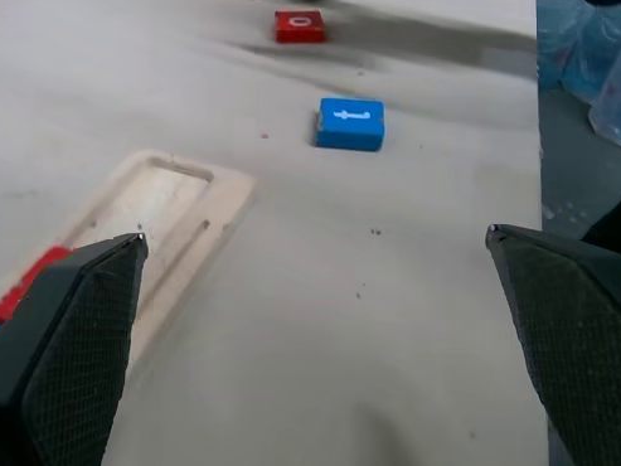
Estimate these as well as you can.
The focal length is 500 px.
Estimate depth: the spot at pixel (261, 145). A rough figure will do.
9 inches
Depth reading at the spot at pixel (488, 105)? A rough figure will do.
11 inches
How far is the spot at pixel (261, 145) to the spot at pixel (488, 105)? A rough figure will do.
5 inches
Estimate the distance between the camera and the spot at pixel (596, 430). A rough figure will do.
3 inches
Estimate depth: the spot at pixel (331, 397). A rough figure will do.
6 inches
Looking at this photo, is the spot at pixel (417, 239) farther from the camera than the spot at pixel (58, 331)? Return a boolean.
true
Kindly provide the distance between the spot at pixel (417, 239) and the spot at pixel (331, 397). A rough figure will do.
3 inches
